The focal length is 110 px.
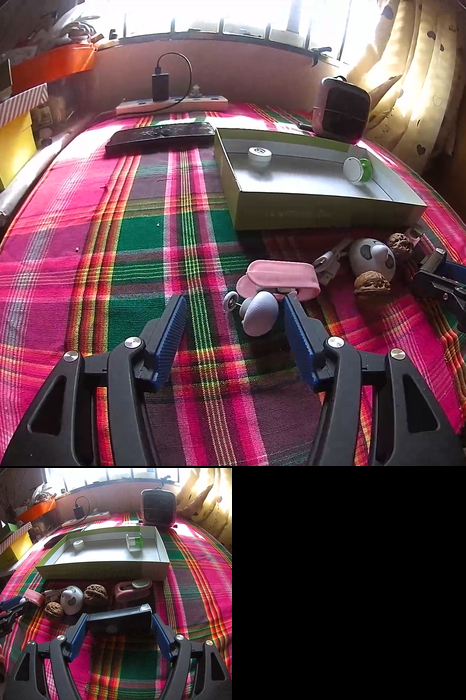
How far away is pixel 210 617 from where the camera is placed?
0.336 feet

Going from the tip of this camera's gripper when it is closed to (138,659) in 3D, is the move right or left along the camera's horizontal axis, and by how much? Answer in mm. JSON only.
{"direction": "right", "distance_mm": 18}

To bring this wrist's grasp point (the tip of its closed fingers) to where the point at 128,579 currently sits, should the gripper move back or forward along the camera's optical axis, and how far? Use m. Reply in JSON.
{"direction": "forward", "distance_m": 0.038}

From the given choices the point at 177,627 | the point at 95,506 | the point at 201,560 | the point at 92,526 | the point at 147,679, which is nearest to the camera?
the point at 147,679

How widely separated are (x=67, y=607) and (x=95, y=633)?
5.5 centimetres

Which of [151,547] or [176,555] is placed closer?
[176,555]

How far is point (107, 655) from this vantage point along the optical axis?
100mm

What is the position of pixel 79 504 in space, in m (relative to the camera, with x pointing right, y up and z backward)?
(-0.236, 0.505, -0.535)

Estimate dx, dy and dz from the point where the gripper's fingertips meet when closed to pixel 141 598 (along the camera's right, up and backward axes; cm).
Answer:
(2.9, 2.1, -1.5)

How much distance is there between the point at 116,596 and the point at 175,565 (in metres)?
0.13

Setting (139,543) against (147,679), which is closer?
(147,679)

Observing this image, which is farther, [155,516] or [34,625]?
[155,516]

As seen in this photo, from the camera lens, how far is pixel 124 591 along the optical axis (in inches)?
5.04

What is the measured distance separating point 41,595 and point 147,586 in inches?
6.60

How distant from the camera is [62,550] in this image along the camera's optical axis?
262 millimetres

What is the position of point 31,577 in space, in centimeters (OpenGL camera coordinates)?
(-22.8, 2.0, -23.0)

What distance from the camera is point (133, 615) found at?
0.10 meters

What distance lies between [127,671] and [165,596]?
0.11 metres

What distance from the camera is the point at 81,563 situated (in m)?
0.15

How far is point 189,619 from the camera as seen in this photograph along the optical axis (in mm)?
111

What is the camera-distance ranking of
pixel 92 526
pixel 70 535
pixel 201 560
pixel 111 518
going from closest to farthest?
pixel 201 560 → pixel 70 535 → pixel 92 526 → pixel 111 518

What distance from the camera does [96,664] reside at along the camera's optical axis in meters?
0.09

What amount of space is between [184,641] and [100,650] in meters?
0.09

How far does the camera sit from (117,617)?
0.10 metres

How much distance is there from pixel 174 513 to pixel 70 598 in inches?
14.17

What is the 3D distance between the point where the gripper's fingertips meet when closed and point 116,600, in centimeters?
2.2

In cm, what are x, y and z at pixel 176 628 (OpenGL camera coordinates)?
(7.2, -5.2, -10.8)
